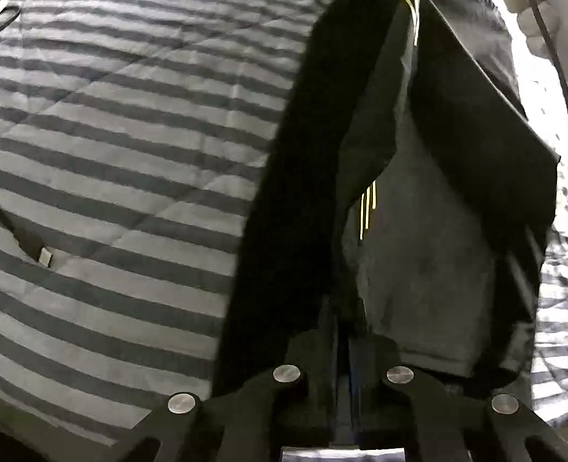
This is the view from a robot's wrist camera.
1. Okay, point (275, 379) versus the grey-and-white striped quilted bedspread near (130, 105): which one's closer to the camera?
Looks like point (275, 379).
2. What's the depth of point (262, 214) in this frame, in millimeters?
Roughly 196 millimeters from the viewpoint.
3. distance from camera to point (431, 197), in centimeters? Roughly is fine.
It's roughly 23 centimeters from the lens.
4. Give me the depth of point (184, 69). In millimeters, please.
About 216 millimeters from the camera.
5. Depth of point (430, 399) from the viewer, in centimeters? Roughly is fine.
Close to 7 centimeters.
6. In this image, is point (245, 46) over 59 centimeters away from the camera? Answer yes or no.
no
